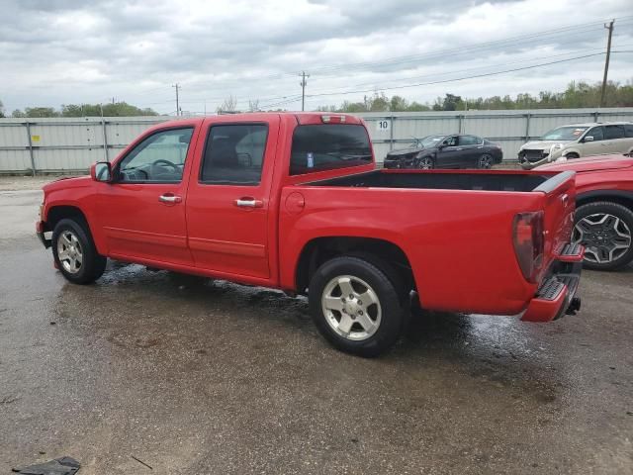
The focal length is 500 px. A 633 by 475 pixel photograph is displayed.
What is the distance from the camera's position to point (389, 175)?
512cm

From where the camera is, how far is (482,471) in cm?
246

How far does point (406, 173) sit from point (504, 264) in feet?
7.34

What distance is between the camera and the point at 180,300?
201 inches

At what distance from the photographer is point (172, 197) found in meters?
4.46

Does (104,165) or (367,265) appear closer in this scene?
(367,265)

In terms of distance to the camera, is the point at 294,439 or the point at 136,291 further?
the point at 136,291

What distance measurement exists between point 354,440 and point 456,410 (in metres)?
0.70

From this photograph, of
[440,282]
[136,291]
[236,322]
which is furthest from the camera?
[136,291]

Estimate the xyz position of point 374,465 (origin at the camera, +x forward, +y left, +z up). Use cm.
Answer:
(252, -29, -114)

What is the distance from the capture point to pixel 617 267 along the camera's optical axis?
5.77 m

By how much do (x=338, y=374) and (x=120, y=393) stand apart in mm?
1435

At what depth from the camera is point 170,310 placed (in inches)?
189

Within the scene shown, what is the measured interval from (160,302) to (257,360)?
1.76 meters

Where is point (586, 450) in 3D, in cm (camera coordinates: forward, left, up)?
(259, -138, -110)

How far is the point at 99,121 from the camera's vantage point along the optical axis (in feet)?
72.1

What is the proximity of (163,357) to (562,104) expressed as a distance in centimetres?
6266

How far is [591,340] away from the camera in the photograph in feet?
13.0

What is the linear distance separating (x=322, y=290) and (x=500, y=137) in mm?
22611

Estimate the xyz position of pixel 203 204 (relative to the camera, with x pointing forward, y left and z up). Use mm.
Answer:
(4246, 953, 279)

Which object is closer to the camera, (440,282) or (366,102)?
(440,282)

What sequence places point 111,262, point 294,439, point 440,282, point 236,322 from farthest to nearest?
1. point 111,262
2. point 236,322
3. point 440,282
4. point 294,439

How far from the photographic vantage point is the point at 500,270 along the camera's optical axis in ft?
9.85
